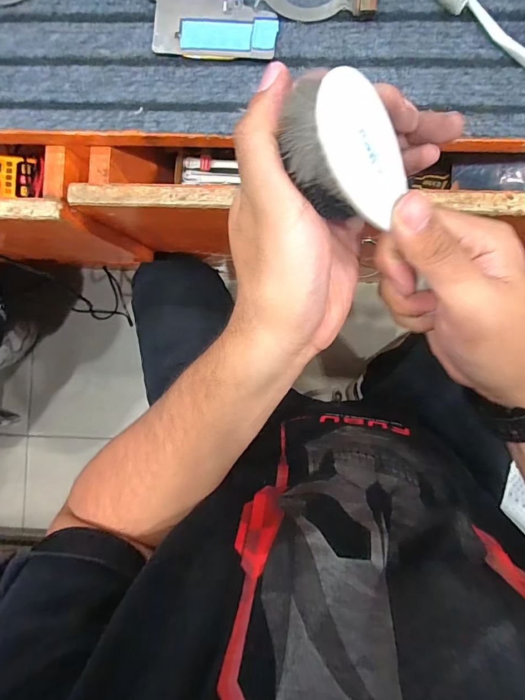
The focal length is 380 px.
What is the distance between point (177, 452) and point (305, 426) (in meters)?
0.17

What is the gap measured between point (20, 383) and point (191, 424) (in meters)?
1.15

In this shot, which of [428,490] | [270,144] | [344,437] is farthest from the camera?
[344,437]

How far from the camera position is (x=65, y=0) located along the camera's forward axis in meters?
0.29

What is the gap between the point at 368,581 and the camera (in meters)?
0.25

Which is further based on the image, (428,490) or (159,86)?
(428,490)

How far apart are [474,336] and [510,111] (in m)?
0.22

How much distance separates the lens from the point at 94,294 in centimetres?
110.1

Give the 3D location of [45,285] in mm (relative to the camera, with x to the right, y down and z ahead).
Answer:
(-591, -184, 1055)

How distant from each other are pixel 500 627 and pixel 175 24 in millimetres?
445

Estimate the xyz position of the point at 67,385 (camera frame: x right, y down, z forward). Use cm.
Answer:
(-55.8, 9.4, 113.2)

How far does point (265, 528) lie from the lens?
0.28 metres

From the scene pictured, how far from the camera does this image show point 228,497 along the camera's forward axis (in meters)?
0.30

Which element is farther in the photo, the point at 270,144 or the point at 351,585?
the point at 351,585

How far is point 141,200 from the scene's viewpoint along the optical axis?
298 millimetres

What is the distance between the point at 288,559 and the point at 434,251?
193mm

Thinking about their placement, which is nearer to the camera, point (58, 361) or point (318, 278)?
point (318, 278)

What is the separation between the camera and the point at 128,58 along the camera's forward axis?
0.29 metres

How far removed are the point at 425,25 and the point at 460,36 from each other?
2.8 cm

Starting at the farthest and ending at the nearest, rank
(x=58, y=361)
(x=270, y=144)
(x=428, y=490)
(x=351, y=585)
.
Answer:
(x=58, y=361) > (x=428, y=490) > (x=351, y=585) > (x=270, y=144)

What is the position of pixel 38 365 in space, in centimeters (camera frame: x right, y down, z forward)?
(-64.6, 3.7, 113.8)

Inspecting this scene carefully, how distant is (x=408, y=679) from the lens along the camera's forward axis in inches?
7.69

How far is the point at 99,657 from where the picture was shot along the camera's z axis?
0.19 metres
